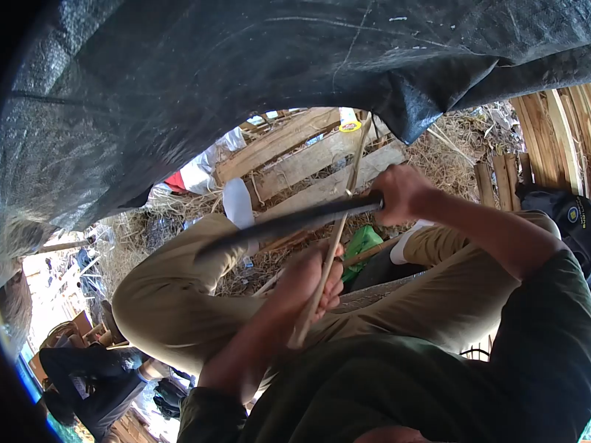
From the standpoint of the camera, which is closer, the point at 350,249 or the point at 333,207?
the point at 333,207

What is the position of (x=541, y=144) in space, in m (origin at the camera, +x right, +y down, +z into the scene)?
(0.722, -0.240, 0.338)

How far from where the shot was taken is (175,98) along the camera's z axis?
0.631 feet

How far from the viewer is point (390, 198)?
0.33 meters

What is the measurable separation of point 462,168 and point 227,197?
3.611 ft

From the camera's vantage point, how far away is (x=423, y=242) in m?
0.55

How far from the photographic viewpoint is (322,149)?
742 millimetres

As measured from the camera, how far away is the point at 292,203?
2.520 feet

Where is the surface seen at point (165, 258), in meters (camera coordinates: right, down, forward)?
(-0.262, 0.073, 0.395)

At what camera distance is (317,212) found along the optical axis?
13.35 inches

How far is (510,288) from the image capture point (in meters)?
0.26

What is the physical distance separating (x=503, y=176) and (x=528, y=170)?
0.15 metres

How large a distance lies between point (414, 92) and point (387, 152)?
32.8cm

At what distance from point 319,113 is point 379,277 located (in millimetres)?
610

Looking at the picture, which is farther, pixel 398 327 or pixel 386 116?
pixel 386 116

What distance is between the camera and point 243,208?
723mm

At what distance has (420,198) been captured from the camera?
1.001 feet

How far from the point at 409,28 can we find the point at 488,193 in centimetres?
54.4

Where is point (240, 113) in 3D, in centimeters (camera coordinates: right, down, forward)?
(-14.2, -26.0, 49.7)

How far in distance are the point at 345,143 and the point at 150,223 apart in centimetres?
137.5
